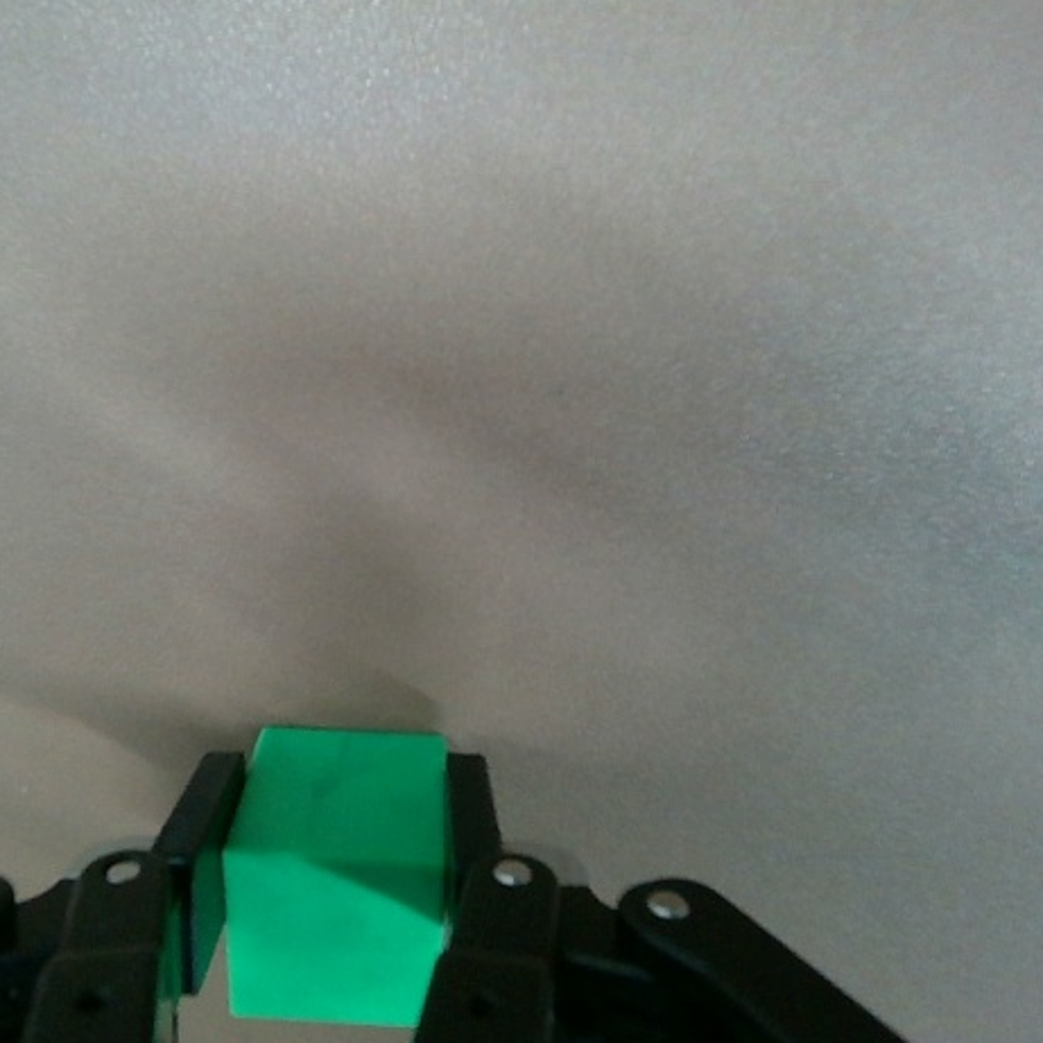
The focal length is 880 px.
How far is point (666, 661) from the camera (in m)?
0.147
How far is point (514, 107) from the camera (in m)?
0.121
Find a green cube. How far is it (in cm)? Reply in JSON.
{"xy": [338, 872], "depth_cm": 13.0}
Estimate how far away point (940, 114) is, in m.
0.116
